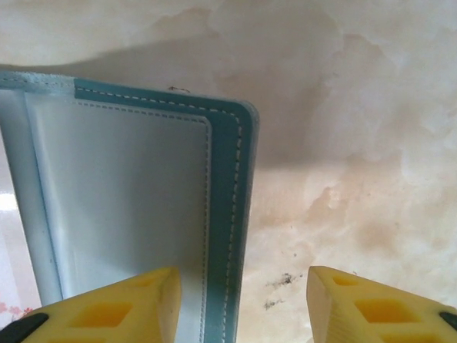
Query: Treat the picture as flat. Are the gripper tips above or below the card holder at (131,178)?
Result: In the picture, the gripper tips are below the card holder at (131,178).
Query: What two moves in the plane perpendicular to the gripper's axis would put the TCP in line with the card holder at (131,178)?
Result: It's 35 mm left and 28 mm up in the gripper's frame.
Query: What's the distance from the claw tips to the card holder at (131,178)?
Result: I estimate 47 mm.
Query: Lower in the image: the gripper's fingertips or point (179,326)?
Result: Point (179,326) is lower in the image.
